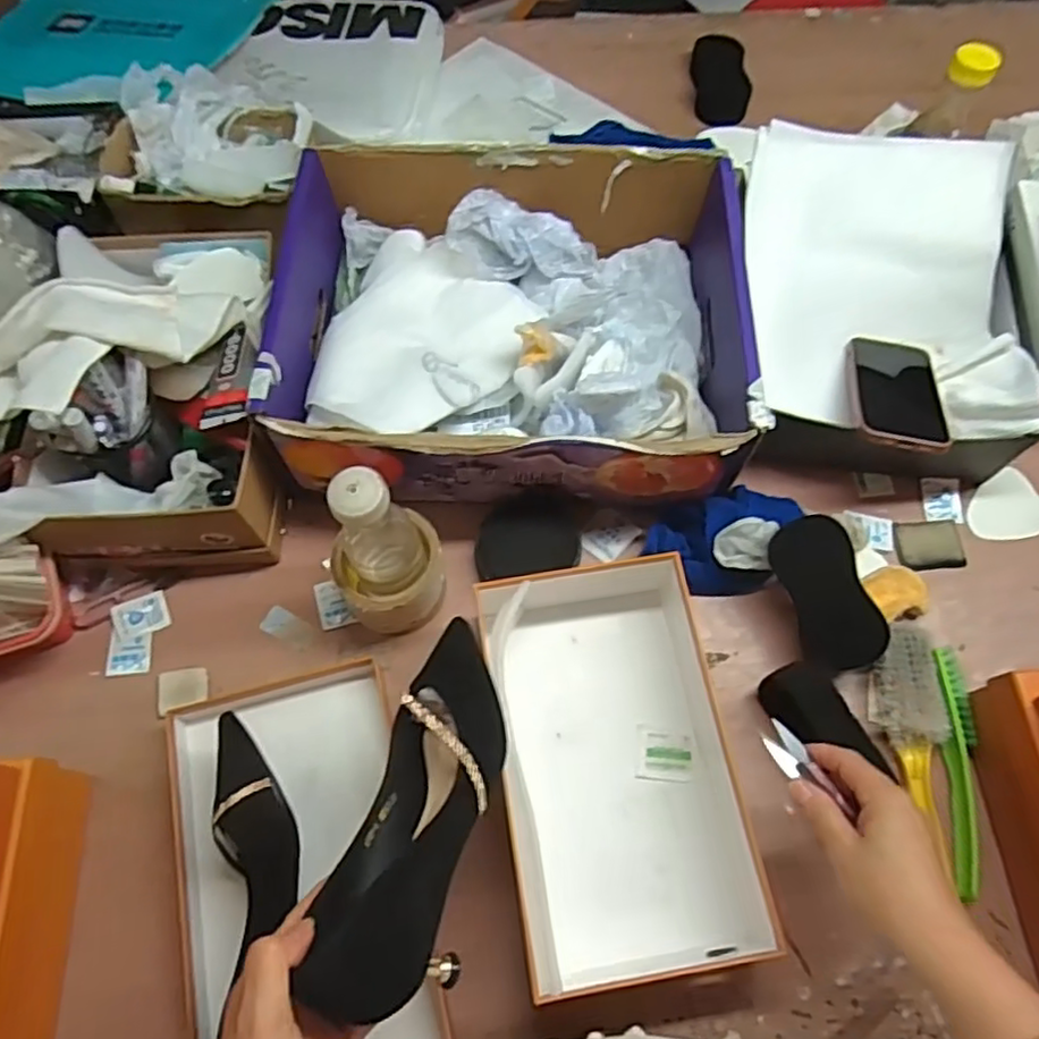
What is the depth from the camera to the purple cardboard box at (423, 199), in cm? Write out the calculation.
Edge pixels: (261, 327), (752, 327)
True size across the view ≈ 45.5 cm
Size in the image = 752 − 261 = 491 px
Focal length ≈ 740 px
Distance from the camera = focal length × true size ÷ size in the image = 740 × 45.5 ÷ 491 = 68.6 cm
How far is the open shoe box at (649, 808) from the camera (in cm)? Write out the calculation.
Edge pixels: (595, 566), (663, 979)
True size across the view ≈ 32.9 cm
Size in the image = √((663 − 595)² + (979 − 566)²) = 419 px
Distance from the camera = focal length × true size ÷ size in the image = 740 × 32.9 ÷ 419 = 58.1 cm
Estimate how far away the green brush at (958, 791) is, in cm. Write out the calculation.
Edge pixels: (952, 650), (966, 904)
True size across the view ≈ 20.4 cm
Size in the image = √((966 − 952)² + (904 − 650)²) = 254 px
Distance from the camera = focal length × true size ÷ size in the image = 740 × 20.4 ÷ 254 = 59.4 cm
